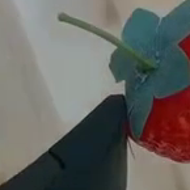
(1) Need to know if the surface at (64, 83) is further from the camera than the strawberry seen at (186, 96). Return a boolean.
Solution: True
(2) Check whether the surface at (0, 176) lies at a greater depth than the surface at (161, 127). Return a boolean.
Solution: True
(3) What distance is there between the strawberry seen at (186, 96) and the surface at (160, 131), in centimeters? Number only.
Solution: 1.0
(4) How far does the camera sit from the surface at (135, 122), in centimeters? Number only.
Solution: 10.0
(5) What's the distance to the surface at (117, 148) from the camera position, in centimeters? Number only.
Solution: 8.3
